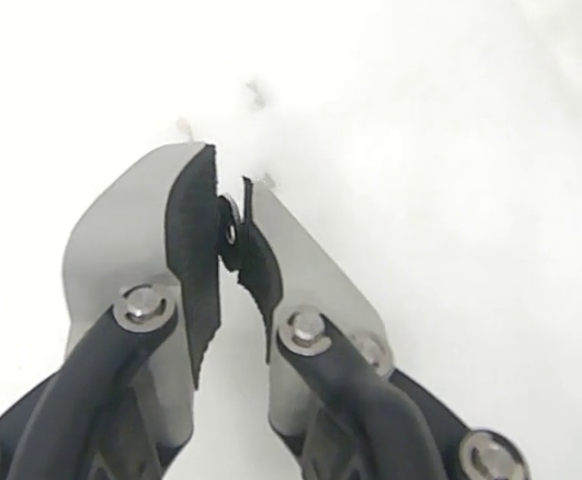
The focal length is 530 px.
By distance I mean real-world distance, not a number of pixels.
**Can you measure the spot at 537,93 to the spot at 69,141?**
13.8 cm

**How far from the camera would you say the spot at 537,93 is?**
14.6 cm

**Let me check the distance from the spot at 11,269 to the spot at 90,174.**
3.9 cm

